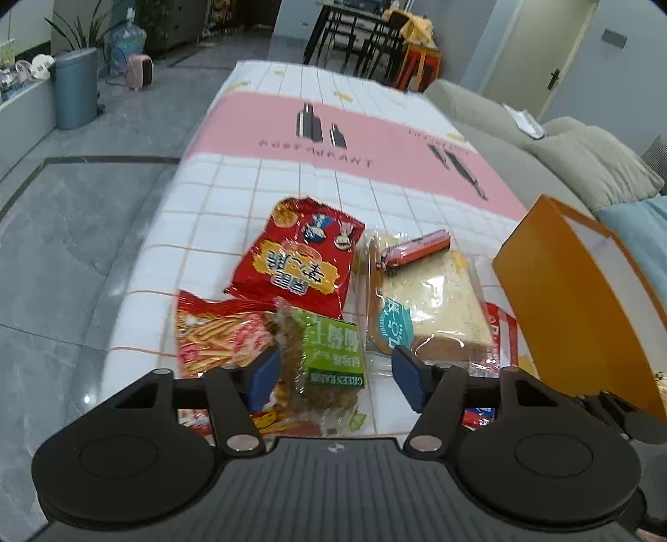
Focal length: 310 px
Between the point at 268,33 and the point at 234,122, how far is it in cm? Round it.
492
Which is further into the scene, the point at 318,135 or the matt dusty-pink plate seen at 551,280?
Not found.
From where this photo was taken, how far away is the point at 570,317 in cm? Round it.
23
